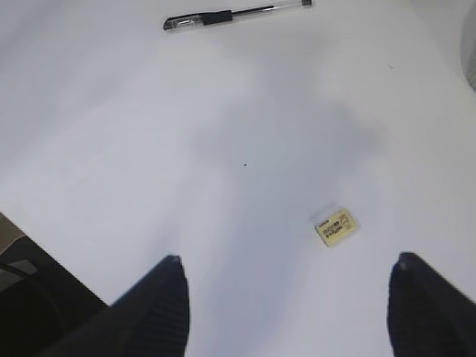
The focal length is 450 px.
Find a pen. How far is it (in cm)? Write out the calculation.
Position in the image: (207, 18)
Endpoints: (164, 24), (312, 3)
Size in pixels = sqrt((312 - 164)^2 + (24 - 3)^2) = 149 px
Real size ≈ 15.1 cm
Distance = focal length * real size / size in pixels = 450 * 15.1 / 149 = 45.6 cm
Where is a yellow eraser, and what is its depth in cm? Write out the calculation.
Position in the image: (339, 225)
Endpoints: (321, 237), (352, 216)
Size in pixels = sqrt((352 - 321)^2 + (237 - 216)^2) = 37 px
Real size ≈ 3.5 cm
Distance = focal length * real size / size in pixels = 450 * 3.5 / 37 = 42.6 cm
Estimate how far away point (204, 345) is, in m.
0.391
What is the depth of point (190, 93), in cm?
43.8
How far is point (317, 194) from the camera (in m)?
0.425
